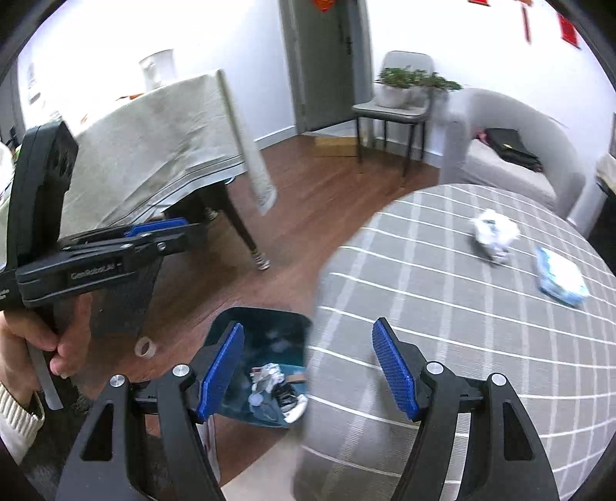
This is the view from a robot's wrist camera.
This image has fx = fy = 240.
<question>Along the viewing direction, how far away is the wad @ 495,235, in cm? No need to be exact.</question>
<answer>17</answer>
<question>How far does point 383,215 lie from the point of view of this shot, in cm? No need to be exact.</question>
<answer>24</answer>
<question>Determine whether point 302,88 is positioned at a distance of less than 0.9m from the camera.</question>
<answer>no</answer>
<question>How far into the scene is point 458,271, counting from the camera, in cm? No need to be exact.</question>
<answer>18</answer>
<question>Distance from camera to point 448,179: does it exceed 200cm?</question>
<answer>no</answer>
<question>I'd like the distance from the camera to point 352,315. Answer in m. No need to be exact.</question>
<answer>0.17</answer>
